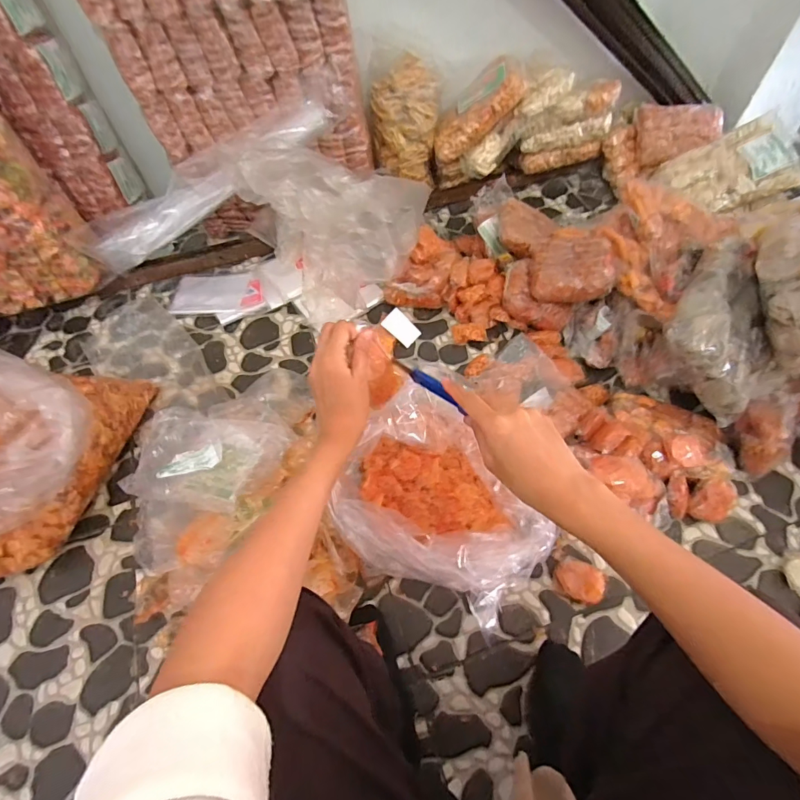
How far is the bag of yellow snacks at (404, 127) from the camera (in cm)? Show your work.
Endpoints: (409, 51), (396, 176)
Real span ~ 30.9 cm
Apparent span = sqrt((409 - 396)**2 + (176 - 51)**2) = 126 px
Focal length ~ 430 px
Distance from the camera = focal length * real span / apparent span = 430 * 30.9 / 126 = 105.5 cm
